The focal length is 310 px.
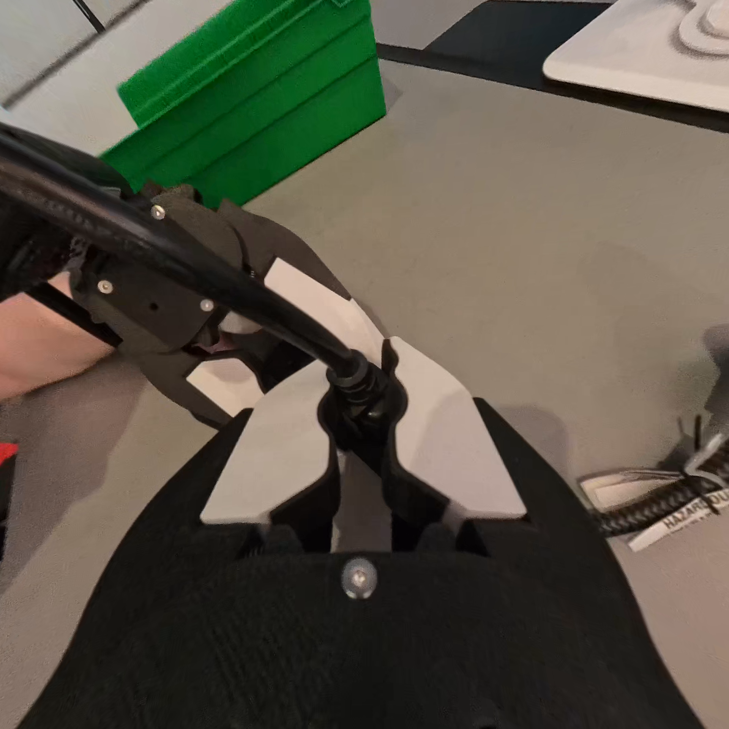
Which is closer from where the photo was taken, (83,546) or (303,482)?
(303,482)

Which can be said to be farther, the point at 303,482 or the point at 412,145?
the point at 412,145

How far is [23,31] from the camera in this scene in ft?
5.350

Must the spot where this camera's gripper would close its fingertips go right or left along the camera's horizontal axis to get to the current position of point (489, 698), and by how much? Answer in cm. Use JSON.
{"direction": "right", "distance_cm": 1.7}

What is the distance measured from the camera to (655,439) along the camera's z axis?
13.7 centimetres

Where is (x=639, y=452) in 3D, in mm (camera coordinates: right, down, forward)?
(123, 39, 137)

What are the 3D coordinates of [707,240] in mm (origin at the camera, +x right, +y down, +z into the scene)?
(184, -66, 164)

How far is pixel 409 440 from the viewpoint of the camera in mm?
81

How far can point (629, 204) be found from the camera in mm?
189

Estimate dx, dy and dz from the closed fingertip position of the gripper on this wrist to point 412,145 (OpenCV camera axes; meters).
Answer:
(0.047, -0.202, 0.145)

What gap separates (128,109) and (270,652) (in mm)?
588

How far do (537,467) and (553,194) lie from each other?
217 mm

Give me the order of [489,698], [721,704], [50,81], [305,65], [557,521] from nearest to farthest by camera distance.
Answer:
1. [489,698]
2. [557,521]
3. [721,704]
4. [305,65]
5. [50,81]

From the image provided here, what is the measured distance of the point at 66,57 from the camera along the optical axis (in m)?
1.749

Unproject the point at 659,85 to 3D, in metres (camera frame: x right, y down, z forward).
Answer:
(0.207, -0.196, 0.214)

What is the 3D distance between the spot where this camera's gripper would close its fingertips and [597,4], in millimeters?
422

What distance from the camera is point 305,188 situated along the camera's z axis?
32.5 cm

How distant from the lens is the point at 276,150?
320mm

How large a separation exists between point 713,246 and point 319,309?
8.28 inches

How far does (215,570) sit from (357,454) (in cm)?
12.0

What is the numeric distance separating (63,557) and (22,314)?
19.4 centimetres

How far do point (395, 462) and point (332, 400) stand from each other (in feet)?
0.115

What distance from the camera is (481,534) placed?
2.37 inches

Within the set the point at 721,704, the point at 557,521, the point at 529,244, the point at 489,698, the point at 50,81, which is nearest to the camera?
the point at 489,698

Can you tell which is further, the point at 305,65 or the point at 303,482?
the point at 305,65

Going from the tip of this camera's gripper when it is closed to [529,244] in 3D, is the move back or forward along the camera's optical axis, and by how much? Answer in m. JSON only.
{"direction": "forward", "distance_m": 0.056}

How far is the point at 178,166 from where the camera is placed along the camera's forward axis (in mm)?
299
